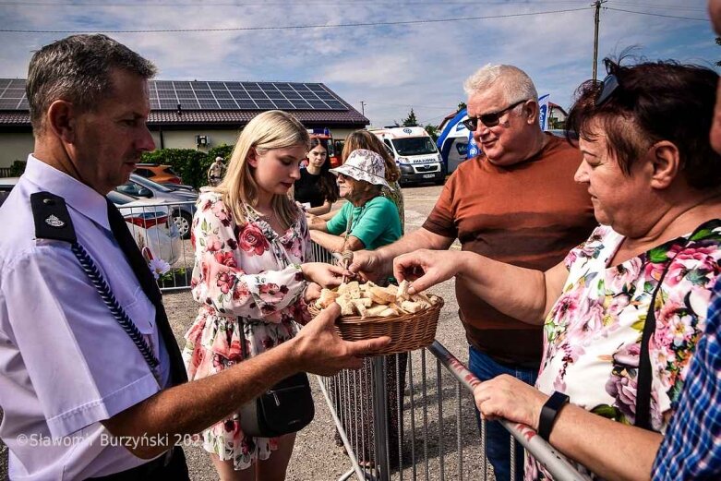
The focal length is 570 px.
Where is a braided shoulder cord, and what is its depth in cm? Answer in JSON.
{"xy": [115, 306], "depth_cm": 87.7}
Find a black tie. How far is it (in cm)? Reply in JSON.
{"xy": [147, 289], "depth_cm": 102.4}
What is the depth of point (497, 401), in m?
0.890
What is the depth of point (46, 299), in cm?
80.1
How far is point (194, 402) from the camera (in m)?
0.889
